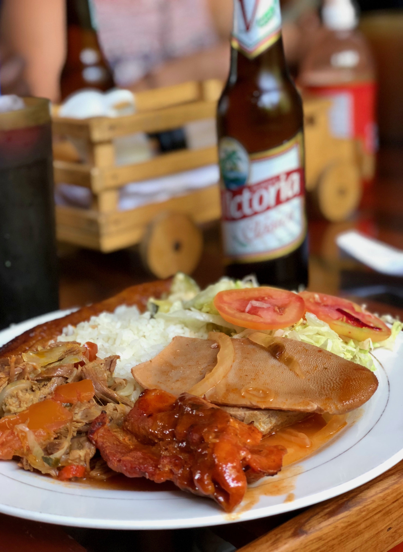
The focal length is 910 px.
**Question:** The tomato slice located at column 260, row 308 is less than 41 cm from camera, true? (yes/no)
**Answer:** no

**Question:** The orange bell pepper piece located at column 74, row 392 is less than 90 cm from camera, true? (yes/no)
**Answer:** yes

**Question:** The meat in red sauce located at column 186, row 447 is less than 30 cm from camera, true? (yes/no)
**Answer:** no

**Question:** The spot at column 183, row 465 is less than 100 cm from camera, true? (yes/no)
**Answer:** yes

